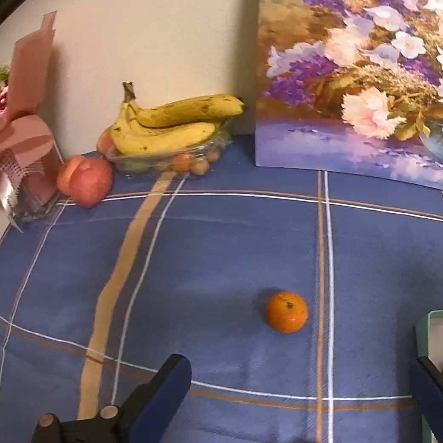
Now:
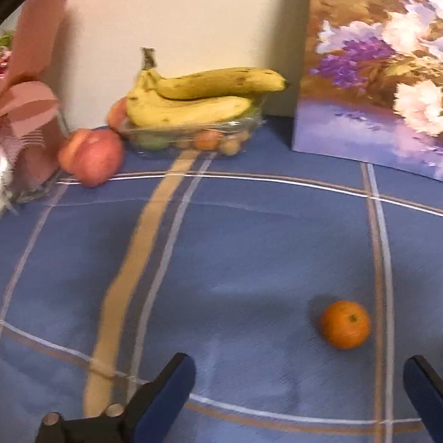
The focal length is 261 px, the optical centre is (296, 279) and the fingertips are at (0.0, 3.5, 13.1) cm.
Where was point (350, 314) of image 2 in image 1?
[286, 302]
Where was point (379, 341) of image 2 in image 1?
[321, 327]
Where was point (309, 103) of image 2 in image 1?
[265, 123]
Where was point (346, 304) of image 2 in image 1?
[285, 295]
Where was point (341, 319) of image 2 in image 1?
[279, 306]
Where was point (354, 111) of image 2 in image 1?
[305, 125]
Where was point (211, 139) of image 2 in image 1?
[185, 161]
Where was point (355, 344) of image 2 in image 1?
[293, 328]
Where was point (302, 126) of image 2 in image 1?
[261, 143]
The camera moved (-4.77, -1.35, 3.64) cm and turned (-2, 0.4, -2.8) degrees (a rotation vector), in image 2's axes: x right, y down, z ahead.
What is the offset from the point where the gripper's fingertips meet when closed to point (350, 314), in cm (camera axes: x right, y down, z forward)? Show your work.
Match in image 1: (286, 302)
Lens distortion: small
Without the rotation = (286, 302) rotated by (2, -0.4, 2.8) degrees = (283, 292)
Parallax in x = 283 - 350 = -67 px
Pixels from centre = 283 - 296 = -13 px
Depth = (focal length * move right - pixels from centre * move ahead) / parallax = (261 * (-4.77) - (-13) * 3.64) / (-67) = (-1244.97 - (-47.32)) / (-67) = -1197.65 / (-67) = 17.9 cm
Right of the camera = (x - centre x) * depth / focal length = (350 - 296) * 17.9 / 261 = 3.7 cm
Down from the camera = (y - centre y) * depth / focal length = (314 - 279) * 17.9 / 261 = 2.4 cm
Offset = (right, down, depth) - fingertips = (3.7, 2.4, 17.9) - (0.0, 3.5, 13.1) = (3.7, -1.1, 4.8) cm
Between the fingers? no
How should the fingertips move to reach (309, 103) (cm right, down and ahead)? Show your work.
Match in image 1: (265, 123)
Lens distortion: too large to triangulate
Depth by eye: about 25.0 cm
Right of the camera: about 1.5 cm
Down from the camera: about -20.2 cm
Offset = (right, down, depth) - fingertips = (1.5, -20.2, 25.0) - (0.0, 3.5, 13.1) = (1.5, -23.7, 11.9) cm
Between the fingers? no
